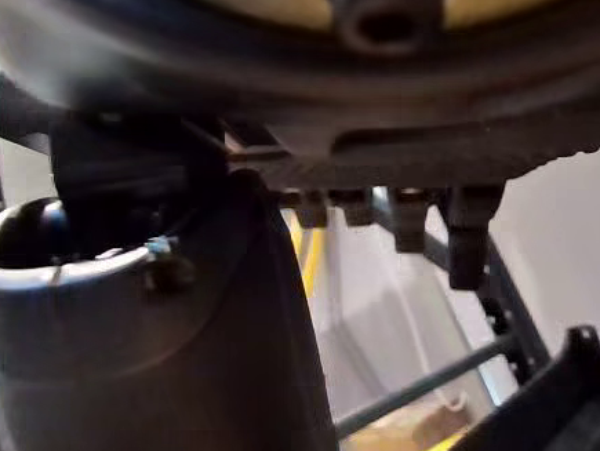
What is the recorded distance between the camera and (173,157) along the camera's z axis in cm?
6.3

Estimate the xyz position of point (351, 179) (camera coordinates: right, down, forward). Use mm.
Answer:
(10, -9, 83)

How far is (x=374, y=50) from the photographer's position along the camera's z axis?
0.052 metres

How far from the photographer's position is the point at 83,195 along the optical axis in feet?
0.219

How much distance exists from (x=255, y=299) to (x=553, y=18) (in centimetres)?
5.7

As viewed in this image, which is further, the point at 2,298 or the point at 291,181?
the point at 291,181

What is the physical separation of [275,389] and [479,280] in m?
0.074

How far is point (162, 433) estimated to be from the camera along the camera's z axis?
60 millimetres

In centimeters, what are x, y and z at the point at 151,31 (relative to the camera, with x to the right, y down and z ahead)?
(-1.8, -2.4, 5.5)

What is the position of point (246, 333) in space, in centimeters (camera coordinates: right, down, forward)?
(-0.8, 1.7, 6.7)

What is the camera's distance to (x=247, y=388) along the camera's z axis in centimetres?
6.6

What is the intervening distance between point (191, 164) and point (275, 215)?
18 mm

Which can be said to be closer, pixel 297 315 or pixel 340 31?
pixel 340 31

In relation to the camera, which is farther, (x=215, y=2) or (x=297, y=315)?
(x=297, y=315)

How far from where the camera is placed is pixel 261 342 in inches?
2.71

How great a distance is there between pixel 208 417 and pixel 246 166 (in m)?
0.043

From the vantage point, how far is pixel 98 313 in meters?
0.056

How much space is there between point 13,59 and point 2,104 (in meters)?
0.020

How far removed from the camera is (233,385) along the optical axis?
6.4cm

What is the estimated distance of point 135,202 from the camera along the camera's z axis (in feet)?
0.218

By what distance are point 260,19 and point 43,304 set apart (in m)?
0.045
